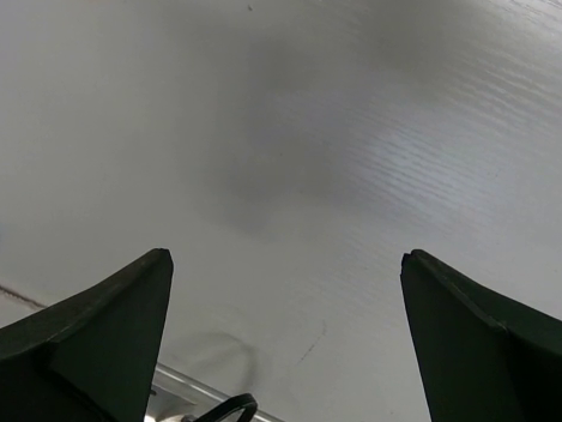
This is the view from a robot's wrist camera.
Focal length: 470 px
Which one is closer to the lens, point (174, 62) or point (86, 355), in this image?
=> point (86, 355)
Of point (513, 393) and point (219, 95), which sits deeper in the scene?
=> point (219, 95)
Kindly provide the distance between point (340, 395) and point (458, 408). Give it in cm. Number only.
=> 20.3
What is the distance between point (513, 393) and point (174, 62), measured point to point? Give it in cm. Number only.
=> 18.2
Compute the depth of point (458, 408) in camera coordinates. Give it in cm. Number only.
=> 10.2
